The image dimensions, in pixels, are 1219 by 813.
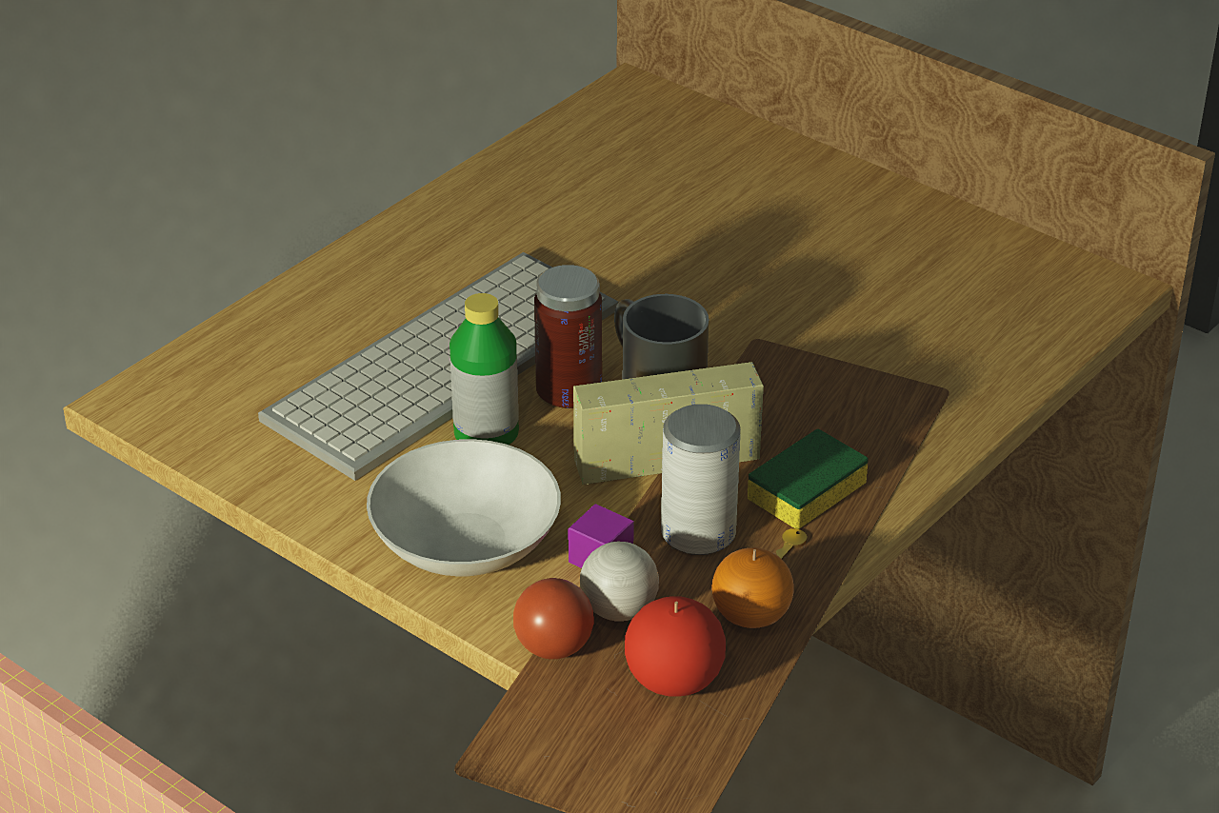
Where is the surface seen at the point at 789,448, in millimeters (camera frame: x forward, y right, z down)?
(2159, 162, 38)

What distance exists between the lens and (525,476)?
212.6cm

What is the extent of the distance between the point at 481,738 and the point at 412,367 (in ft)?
1.582

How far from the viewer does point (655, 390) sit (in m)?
2.134

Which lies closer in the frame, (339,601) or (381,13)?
(339,601)

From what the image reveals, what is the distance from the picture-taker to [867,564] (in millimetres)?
2085

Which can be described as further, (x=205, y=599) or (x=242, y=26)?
(x=242, y=26)

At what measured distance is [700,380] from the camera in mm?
2146

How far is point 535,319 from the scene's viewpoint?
7.261 ft

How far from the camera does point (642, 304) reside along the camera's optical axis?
7.362 feet

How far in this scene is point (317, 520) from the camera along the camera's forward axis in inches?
83.79

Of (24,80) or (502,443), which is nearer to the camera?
(502,443)

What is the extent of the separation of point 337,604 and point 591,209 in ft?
2.664

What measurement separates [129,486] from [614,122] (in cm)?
100.7

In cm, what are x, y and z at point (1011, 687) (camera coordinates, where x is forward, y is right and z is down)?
(286.2, 48.0, 33.6)

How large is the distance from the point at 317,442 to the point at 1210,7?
2.681 metres

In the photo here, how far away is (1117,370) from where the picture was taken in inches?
99.11

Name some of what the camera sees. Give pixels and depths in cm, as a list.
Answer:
- mug [662, 335]: 227.5 cm
- bottle [484, 374]: 215.2 cm
